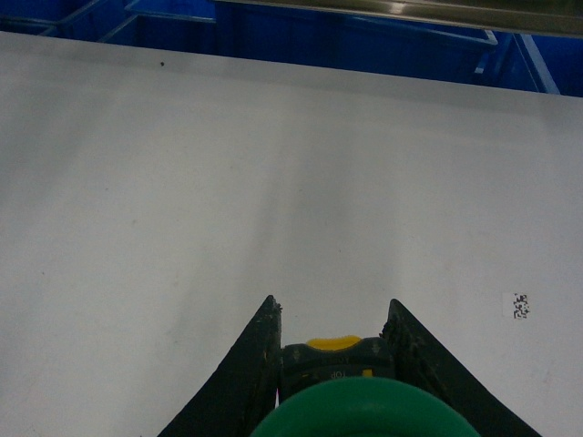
Work out how much farther the spot at pixel (369,106) lies from the camera than the green button at (364,411) does.
Answer:
The difference in camera distance, the spot at pixel (369,106) minus the green button at (364,411), is 29.1 centimetres.
From where this photo was taken, how far away is the spot at pixel (514,271)?
Answer:
The picture puts the spot at pixel (514,271) at a depth of 25.9 centimetres.
What's the camera depth reading for the spot at pixel (401,195)?
Answer:
The camera sees the spot at pixel (401,195) at a depth of 29.5 centimetres.
Say the depth of the spot at pixel (539,299).
Answer:
From where the picture was taken, the spot at pixel (539,299) is about 24.8 centimetres away.
What distance separates the spot at pixel (477,108) from the camera?
Answer:
The spot at pixel (477,108) lies at roughly 35.6 centimetres from the camera.
